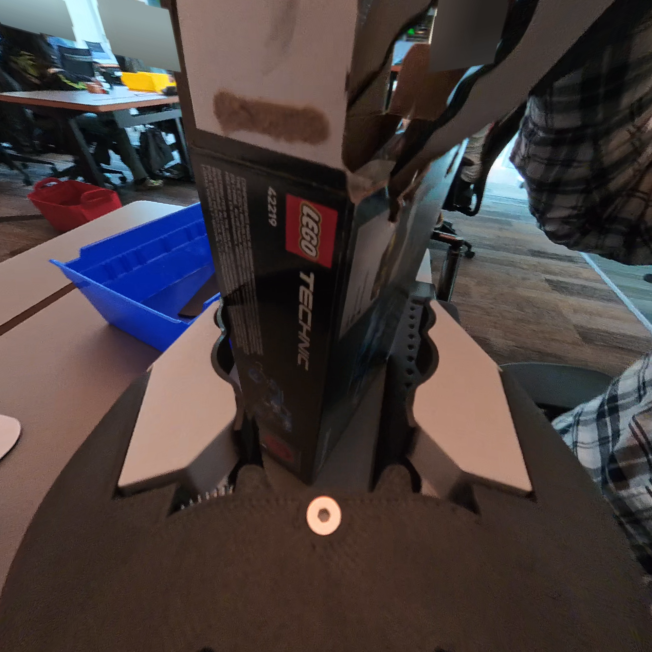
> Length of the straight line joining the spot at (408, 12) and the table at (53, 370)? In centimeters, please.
46.2 cm.
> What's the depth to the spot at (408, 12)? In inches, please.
4.2 in.
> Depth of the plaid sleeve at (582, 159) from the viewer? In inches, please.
10.0 in.
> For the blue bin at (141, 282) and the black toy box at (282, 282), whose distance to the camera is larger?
The blue bin.
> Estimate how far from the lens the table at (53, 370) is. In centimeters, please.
33.1 cm.
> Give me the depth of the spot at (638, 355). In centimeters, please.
144.7 cm.
